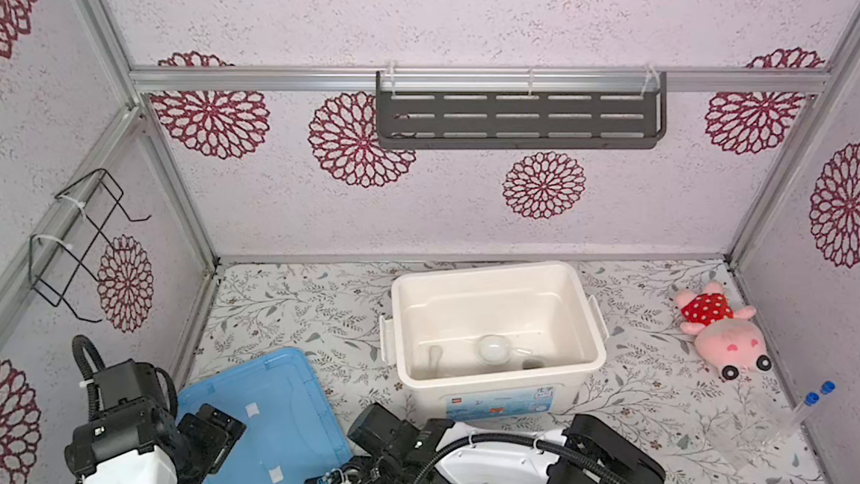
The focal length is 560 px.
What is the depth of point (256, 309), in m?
1.155
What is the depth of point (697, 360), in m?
1.064
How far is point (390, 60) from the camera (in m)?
0.932
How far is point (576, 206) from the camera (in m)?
1.191
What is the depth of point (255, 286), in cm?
119.1
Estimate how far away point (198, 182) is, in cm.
112.7
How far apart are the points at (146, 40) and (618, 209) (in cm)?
93.4
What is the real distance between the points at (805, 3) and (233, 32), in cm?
90.9
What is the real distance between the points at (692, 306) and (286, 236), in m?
0.866
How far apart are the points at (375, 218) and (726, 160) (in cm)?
72.3
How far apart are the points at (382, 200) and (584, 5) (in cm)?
52.1
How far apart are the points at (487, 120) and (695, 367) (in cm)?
60.1
